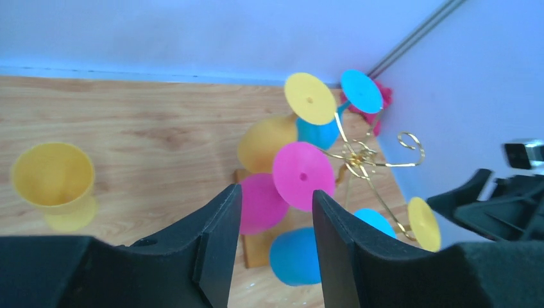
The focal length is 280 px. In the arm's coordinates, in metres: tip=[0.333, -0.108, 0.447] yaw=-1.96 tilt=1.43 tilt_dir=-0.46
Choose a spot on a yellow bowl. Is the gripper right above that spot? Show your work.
Yellow bowl: at (53, 168)
Going straight down, the gripper lands at: (168, 278)
Offset right in the image ≈ -0.189 m
Offset up in the image ≈ 0.111 m
Image right, in the arm's axes = (cos(yaw), sin(yaw)) = (cos(-1.96), sin(-1.96)) = (-0.379, -0.925)
Image up, in the arm's axes = (-sin(yaw), cos(yaw)) = (0.925, -0.379)
Move = offset right × image right + offset up × image up = -0.189 × (-0.379, -0.925) + 0.111 × (0.925, -0.379) = (0.174, 0.133) m
Target = tip + move = (0.333, -0.108) + (0.174, 0.133) = (0.507, 0.025) m
Length of the move = √(0.174² + 0.133²) = 0.219 m
Lined up (within 0.02 m)? 0.219 ≥ 0.02, so no
